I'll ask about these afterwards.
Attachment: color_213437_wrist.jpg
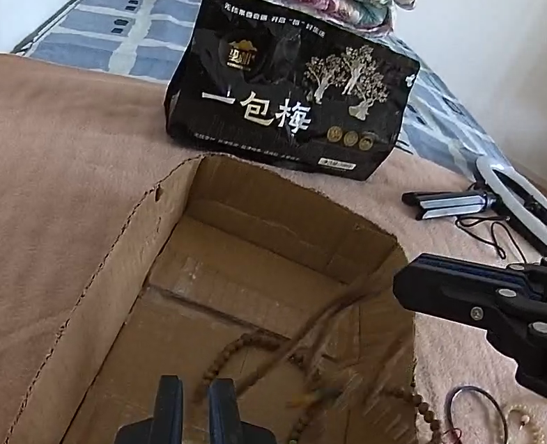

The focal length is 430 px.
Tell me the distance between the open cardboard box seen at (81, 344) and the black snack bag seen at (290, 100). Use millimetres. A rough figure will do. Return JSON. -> {"value_mm": 296}
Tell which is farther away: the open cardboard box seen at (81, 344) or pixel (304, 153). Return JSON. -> {"value": "pixel (304, 153)"}
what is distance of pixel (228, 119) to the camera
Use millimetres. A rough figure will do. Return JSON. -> {"value_mm": 385}
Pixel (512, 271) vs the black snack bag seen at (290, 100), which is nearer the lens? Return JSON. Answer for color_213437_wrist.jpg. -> {"value": "pixel (512, 271)"}
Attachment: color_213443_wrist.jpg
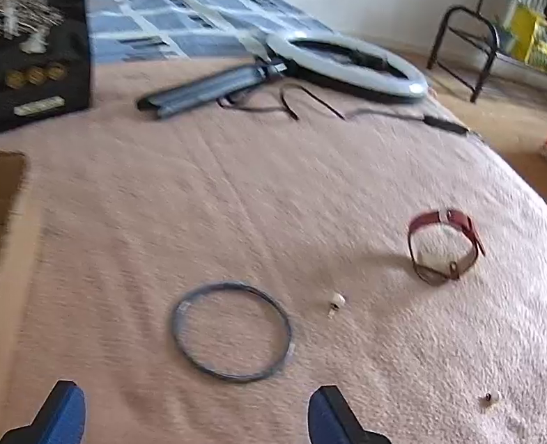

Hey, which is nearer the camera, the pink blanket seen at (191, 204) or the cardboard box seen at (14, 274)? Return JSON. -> {"value": "cardboard box"}
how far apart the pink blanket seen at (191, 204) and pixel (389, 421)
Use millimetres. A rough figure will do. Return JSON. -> {"value_mm": 204}
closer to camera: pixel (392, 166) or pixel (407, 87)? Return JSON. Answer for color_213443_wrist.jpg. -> {"value": "pixel (392, 166)"}
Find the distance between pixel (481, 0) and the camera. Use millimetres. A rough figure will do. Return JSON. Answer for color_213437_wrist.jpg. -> {"value_mm": 1424}
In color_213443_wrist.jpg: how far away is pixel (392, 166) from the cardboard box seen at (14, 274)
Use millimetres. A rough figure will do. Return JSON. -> {"value_mm": 360}
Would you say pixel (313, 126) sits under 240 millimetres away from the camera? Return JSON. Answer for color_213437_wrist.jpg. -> {"value": false}
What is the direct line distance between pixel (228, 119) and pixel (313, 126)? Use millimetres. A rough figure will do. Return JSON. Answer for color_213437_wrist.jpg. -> {"value_mm": 86}
